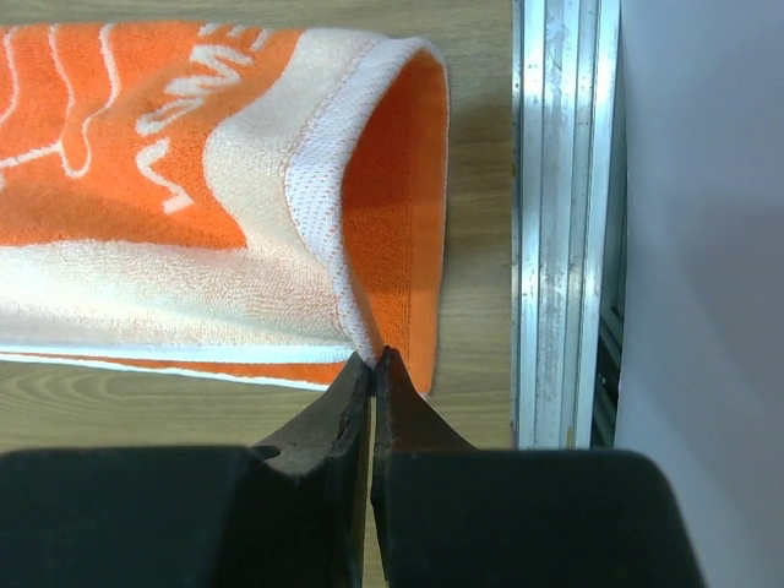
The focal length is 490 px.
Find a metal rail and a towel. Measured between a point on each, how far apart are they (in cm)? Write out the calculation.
Metal rail: pixel (564, 221), depth ≈ 24.7 cm
Towel: pixel (184, 221), depth ≈ 18.8 cm
Gap across the image ≈ 16.9 cm
Depth gap = 24.7 − 18.8 = 5.9 cm
Straight-line distance = √(gap across the image² + depth gap²) = √(16.9² + 5.9²) = 17.9 cm
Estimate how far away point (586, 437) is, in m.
0.294
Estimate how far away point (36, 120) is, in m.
0.218
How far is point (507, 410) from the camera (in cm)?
26.6
